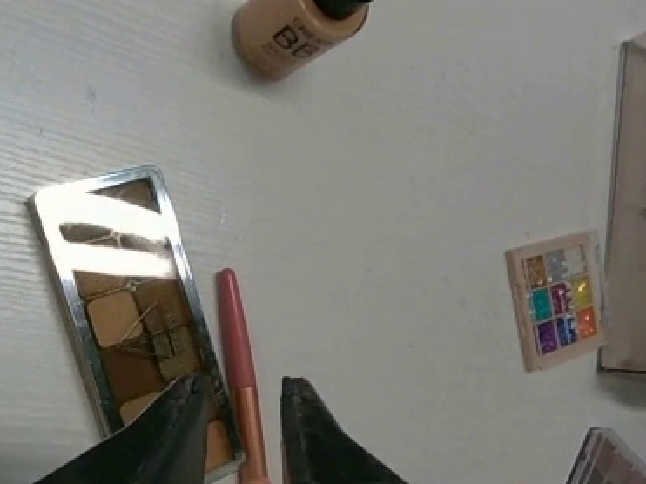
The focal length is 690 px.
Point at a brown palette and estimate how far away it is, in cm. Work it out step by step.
Position in the image: (108, 228)
Edges: (77, 349), (200, 312)
Size in the image = √((200 − 77)² + (349 − 312)²) = 128 px
True size ≈ 5.2 cm
Depth = focal length × true size ÷ size in the image = 690 × 5.2 ÷ 128 = 28.0 cm
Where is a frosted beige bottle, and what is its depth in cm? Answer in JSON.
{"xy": [312, 6], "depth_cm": 26.0}
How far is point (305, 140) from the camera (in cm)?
32.0
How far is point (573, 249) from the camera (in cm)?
40.9
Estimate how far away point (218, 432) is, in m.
0.287
